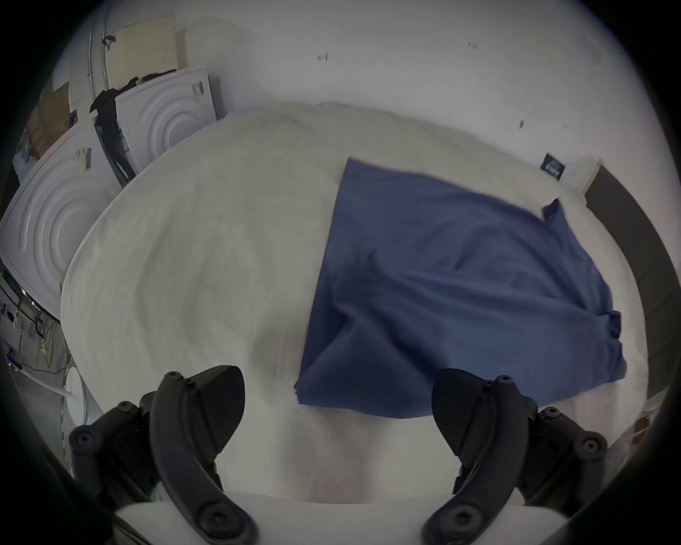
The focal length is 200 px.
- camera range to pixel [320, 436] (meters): 0.117
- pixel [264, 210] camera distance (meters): 0.245
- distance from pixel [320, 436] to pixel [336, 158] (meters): 0.389
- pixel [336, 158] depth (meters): 0.327
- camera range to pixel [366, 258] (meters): 0.204
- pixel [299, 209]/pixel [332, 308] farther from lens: pixel [299, 209]
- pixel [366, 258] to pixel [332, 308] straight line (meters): 0.064
